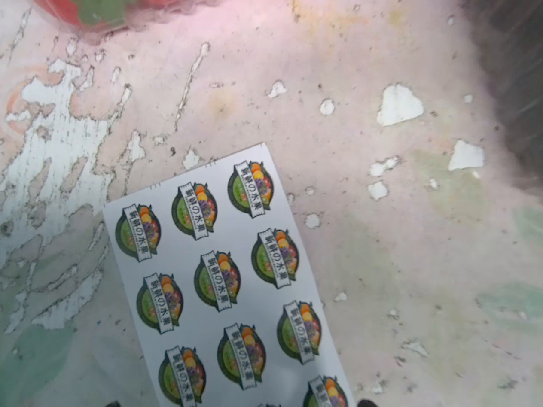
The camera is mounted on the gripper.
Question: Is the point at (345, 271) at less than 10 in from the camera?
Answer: Yes

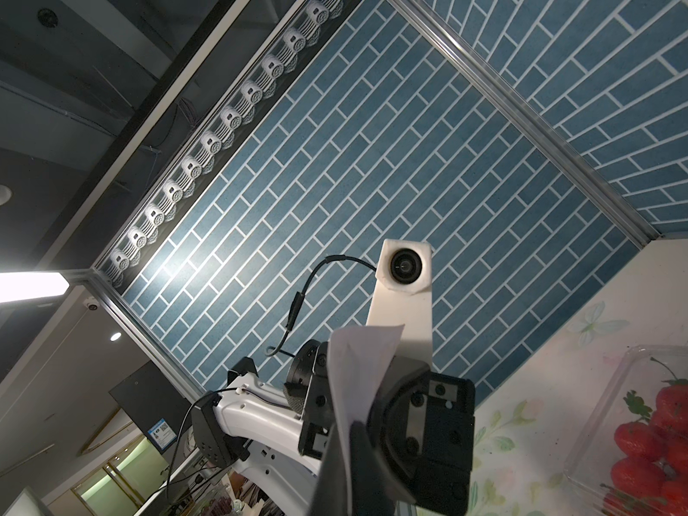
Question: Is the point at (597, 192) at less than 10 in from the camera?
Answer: No

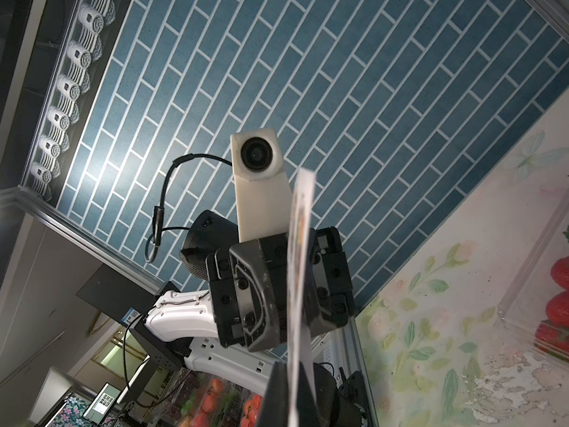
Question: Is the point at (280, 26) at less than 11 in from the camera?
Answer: No

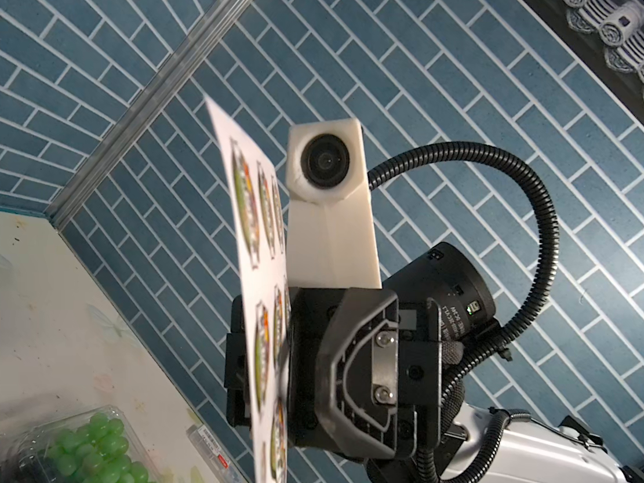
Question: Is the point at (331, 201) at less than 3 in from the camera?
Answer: No

